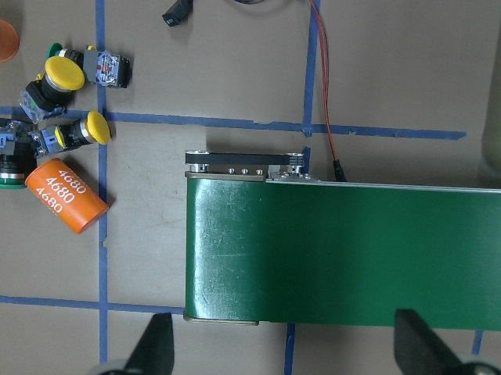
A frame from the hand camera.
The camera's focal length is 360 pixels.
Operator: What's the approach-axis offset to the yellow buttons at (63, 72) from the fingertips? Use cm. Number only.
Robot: 22.3
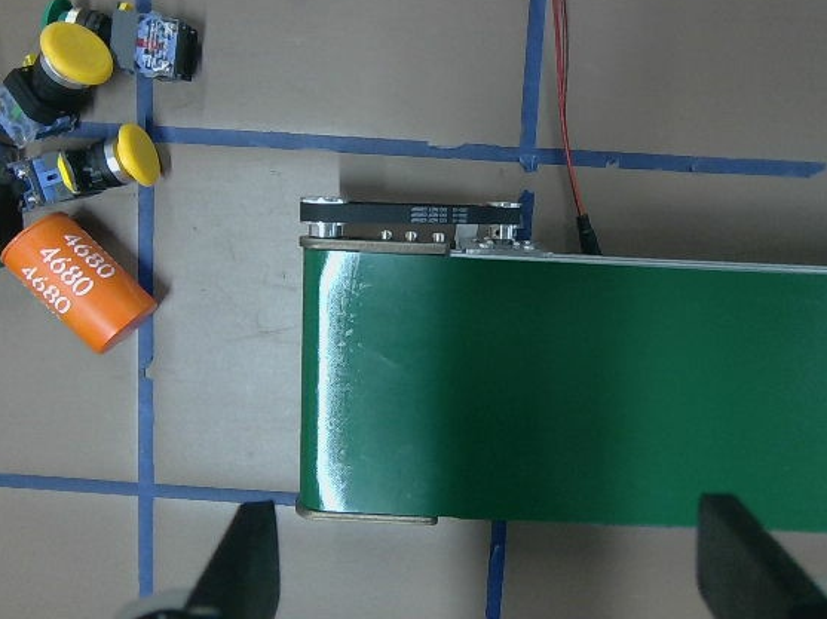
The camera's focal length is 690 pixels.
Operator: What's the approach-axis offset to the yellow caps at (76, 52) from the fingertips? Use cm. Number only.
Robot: 23.0
